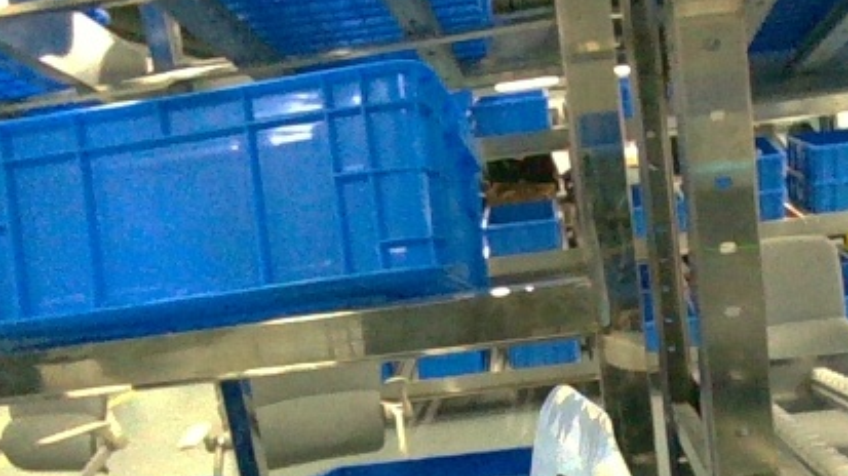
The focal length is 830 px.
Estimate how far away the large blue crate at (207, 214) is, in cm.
62.5
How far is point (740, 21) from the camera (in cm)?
59.0
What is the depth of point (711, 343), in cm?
64.1
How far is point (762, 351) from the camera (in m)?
0.64
